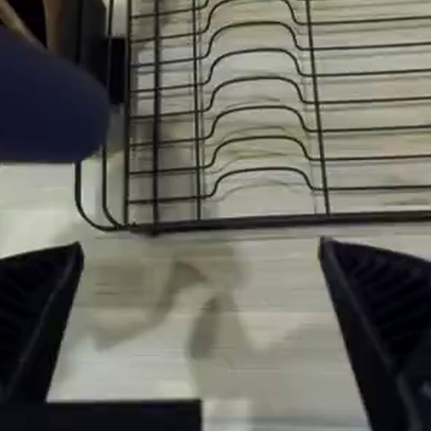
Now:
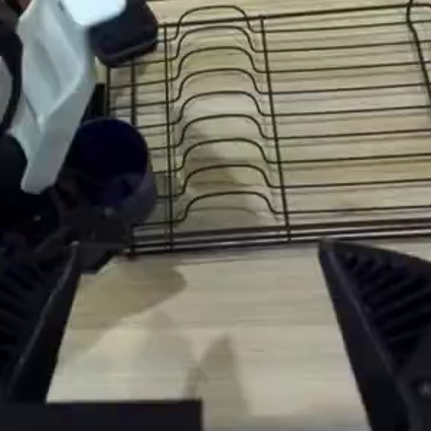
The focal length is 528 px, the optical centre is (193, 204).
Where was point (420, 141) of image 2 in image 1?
out of view
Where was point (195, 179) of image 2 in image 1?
[225, 151]
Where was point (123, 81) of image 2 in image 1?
[145, 33]
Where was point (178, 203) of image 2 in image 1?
[206, 176]
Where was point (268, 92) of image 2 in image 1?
[309, 49]
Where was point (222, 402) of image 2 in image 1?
[254, 393]
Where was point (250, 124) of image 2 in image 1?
[287, 87]
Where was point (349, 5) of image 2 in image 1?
out of view
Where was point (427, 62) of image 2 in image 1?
out of view
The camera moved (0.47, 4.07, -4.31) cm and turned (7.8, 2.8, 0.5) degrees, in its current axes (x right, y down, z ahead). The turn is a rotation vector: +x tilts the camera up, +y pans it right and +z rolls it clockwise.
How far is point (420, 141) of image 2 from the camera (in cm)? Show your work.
Same point in image 1: out of view, so can't triangulate
Depth by eye ≈ 52.9 cm
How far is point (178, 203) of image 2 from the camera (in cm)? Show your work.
Same point in image 1: (206, 176)
Lens distortion: small
With the camera's turn undone = (206, 176) rotated by (-7.8, -2.8, -0.5) degrees = (180, 248)
Parallax in y = 248 - 203 = 45 px
Pixels from centre = 248 - 204 = 44 px
Depth = (focal length · move down - pixels from centre · move ahead) / parallax = (528 · 4.07 - 44 · (-4.31)) / 45 = (2148.96 - (-189.64)) / 45 = 2338.6 / 45 = 52.0 cm
